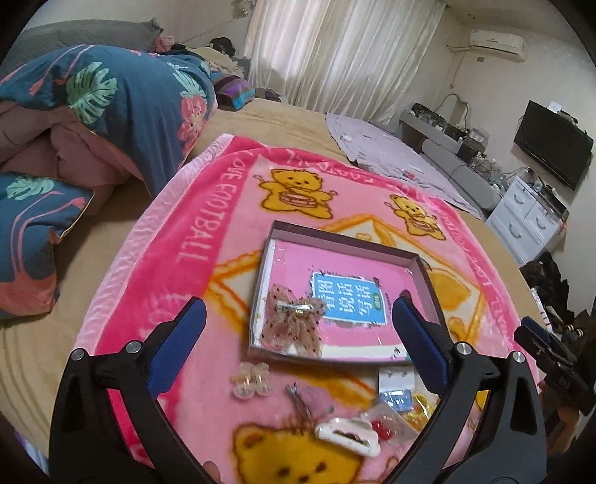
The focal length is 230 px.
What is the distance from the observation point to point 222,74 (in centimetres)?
105.6

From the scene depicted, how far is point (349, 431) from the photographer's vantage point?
0.172 m

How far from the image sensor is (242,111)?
1.045 m

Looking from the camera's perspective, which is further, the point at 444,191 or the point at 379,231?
the point at 444,191

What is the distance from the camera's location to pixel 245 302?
0.981ft

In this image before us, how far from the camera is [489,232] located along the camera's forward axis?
812mm

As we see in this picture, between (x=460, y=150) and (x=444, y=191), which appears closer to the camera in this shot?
(x=444, y=191)

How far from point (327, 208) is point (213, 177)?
0.896ft

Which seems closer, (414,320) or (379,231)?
(414,320)

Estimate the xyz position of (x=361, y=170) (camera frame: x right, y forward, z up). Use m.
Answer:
(0.220, 0.738, 0.226)

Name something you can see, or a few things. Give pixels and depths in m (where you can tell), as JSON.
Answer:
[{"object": "box", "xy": [424, 277], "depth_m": 0.391}, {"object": "white hair clip", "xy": [348, 434]}]

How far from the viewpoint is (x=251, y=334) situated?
0.751 ft

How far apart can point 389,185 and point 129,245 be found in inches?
29.64

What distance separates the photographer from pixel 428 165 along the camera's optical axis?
4.229 feet

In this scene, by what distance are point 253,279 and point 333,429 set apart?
0.233m

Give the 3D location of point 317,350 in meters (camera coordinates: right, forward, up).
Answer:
(0.023, 0.245, -0.133)

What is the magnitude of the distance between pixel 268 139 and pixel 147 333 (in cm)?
76.0

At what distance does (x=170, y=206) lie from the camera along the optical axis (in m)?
0.379
